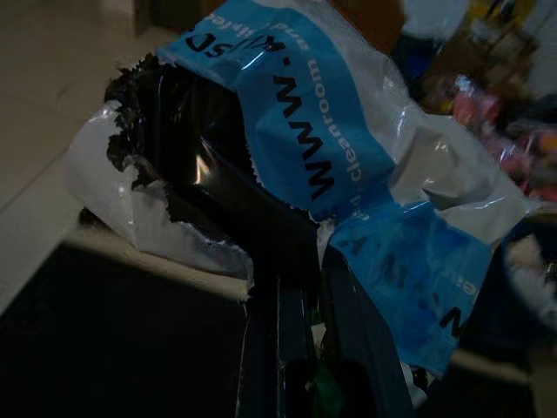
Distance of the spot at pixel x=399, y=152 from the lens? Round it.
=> Approximately 12cm.
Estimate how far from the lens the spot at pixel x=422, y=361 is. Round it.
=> Roughly 12cm.
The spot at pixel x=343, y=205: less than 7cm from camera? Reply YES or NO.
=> NO.
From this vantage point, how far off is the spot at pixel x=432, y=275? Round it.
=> About 12cm.
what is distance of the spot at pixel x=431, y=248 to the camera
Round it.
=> 13cm, roughly.
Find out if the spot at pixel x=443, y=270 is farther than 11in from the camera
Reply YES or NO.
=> NO.
